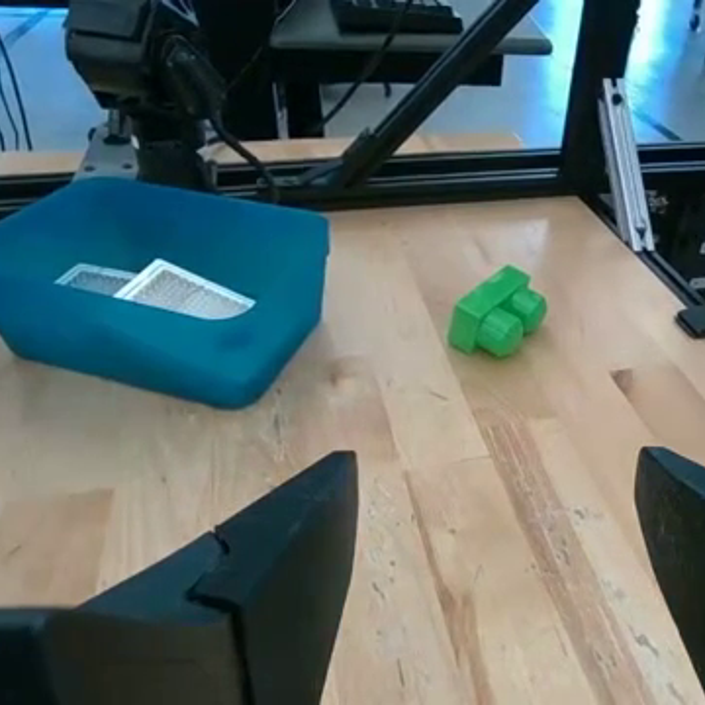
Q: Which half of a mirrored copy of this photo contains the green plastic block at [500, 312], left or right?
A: left
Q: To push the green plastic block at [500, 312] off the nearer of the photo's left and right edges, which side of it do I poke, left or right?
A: left
